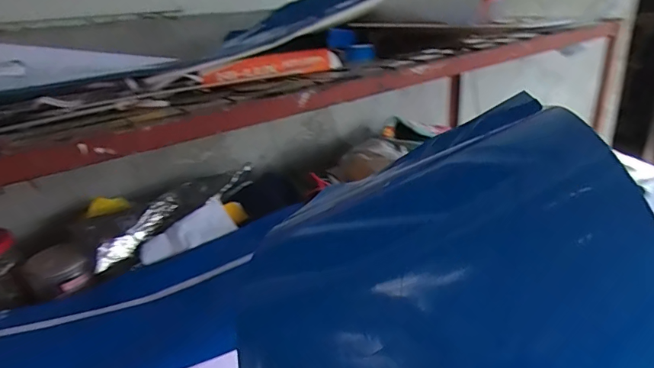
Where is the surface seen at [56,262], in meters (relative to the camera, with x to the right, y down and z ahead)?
(-0.459, 0.132, 0.722)

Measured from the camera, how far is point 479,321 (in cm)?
24.9

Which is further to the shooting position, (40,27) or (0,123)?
(40,27)

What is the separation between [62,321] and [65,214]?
1.009ft

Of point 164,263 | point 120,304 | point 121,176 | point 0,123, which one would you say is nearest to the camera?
point 0,123

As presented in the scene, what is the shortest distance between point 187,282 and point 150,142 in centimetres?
31.4

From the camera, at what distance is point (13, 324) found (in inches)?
24.22

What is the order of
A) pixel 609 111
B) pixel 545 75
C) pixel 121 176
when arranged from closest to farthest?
pixel 121 176 → pixel 545 75 → pixel 609 111

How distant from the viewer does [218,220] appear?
31.13 inches

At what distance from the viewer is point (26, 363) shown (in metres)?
0.641

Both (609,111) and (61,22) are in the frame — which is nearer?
(61,22)

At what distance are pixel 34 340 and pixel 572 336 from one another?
0.697m

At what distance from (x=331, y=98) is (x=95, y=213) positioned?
550 millimetres

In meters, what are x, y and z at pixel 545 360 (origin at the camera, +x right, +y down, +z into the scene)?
(0.115, 0.093, 0.224)

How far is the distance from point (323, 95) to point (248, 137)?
498mm

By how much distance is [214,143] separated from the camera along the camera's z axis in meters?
0.968

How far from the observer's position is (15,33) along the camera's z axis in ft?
2.644

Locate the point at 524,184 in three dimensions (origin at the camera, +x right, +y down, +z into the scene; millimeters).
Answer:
(122, 0, 265)

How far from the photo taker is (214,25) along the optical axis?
3.401 ft

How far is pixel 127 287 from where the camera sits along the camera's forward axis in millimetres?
688

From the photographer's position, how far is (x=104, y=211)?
2.661 ft

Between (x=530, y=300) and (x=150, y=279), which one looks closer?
(x=530, y=300)

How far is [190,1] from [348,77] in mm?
647
